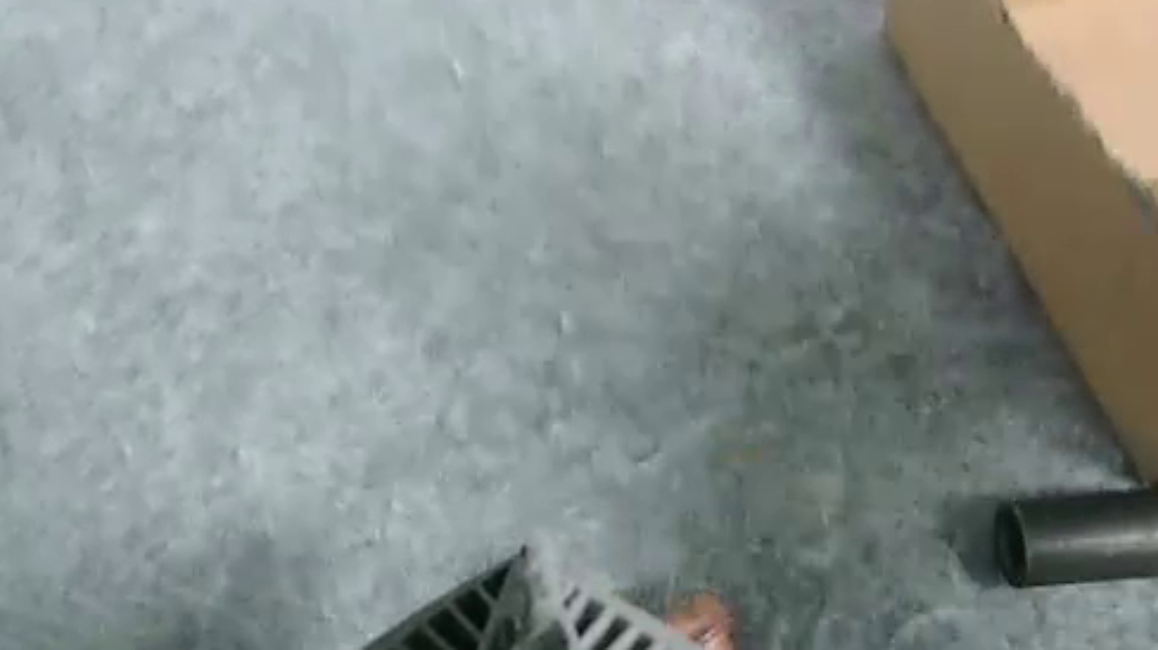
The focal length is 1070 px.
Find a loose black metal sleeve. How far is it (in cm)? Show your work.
Location: (1104, 537)
Edges: (1094, 493), (1101, 580)
Apparent size = sqrt((1101 - 1094)^2 + (580 - 493)^2) = 87 px
True size: about 1.7 cm
Distance = focal length * true size / apparent size = 1070 * 1.7 / 87 = 20.9 cm
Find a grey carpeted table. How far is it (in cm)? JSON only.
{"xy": [186, 333], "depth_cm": 25.5}
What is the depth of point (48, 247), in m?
0.271
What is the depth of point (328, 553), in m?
0.224
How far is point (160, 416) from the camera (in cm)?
24.4
